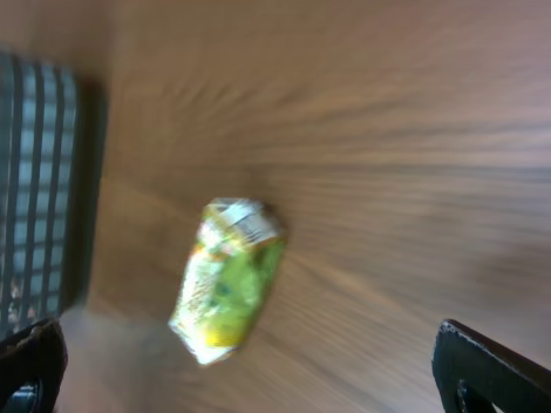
Must the end effector translate rightward to align with the green packet seen at (229, 276)? Answer: No.
Would the hand remain short of the green packet seen at (229, 276) following a 30cm forward move along its axis? Answer: No.
